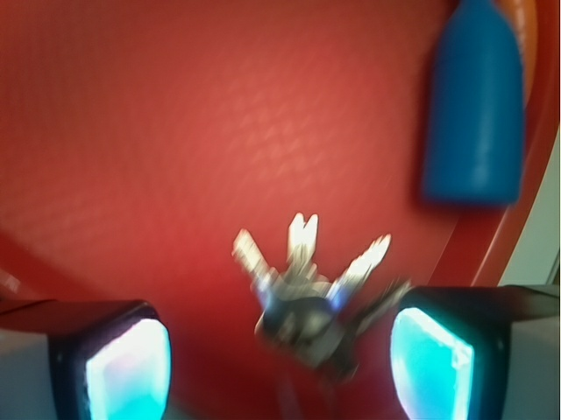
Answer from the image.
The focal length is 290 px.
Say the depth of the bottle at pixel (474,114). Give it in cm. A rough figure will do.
9 centimeters
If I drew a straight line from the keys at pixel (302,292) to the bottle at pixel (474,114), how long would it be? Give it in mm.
92 millimeters
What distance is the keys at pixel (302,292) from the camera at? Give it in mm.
122 millimeters
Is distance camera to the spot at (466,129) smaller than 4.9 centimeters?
no
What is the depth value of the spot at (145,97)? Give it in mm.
124 millimeters
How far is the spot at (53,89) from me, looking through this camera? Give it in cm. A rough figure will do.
12 centimeters
